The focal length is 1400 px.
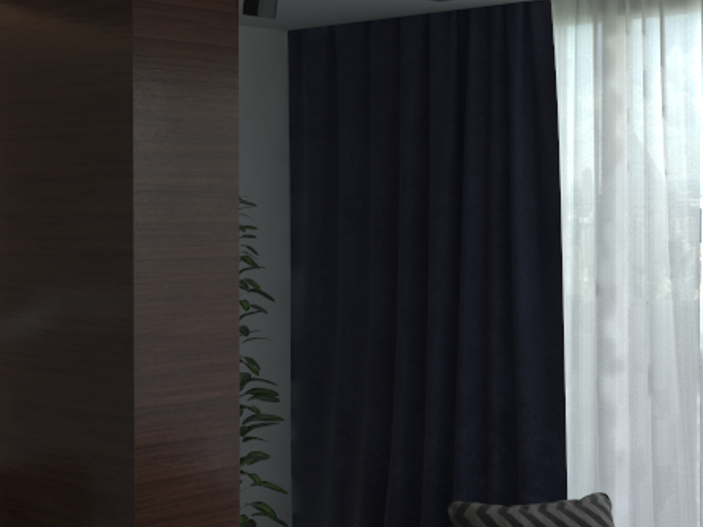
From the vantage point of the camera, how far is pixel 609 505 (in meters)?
4.72

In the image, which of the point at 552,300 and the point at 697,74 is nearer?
the point at 697,74

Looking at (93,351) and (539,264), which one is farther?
(539,264)

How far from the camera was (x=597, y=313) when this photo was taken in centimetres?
542

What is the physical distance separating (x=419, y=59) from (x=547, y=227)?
1.00 metres

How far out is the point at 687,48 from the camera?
513 centimetres

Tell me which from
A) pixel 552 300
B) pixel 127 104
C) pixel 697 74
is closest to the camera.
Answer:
pixel 127 104

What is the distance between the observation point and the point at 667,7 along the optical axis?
5189mm

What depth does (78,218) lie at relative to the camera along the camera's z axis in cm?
501

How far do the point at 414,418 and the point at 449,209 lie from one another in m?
0.95

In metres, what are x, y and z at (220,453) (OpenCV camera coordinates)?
(-0.46, 0.68, 5.06)

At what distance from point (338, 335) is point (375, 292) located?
0.31 metres

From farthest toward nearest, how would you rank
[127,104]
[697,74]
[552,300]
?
[552,300]
[697,74]
[127,104]

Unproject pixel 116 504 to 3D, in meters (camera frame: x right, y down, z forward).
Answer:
(-0.80, 0.82, 4.89)

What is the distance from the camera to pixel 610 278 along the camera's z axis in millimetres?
5417

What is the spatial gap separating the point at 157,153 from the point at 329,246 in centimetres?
178

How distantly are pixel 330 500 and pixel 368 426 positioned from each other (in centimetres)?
45

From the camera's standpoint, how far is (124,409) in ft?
15.9

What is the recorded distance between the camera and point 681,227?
17.1 ft

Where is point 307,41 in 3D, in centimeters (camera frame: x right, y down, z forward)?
(-20, -103, 649)

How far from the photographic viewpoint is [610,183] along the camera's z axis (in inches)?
213

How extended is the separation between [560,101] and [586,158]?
255 millimetres
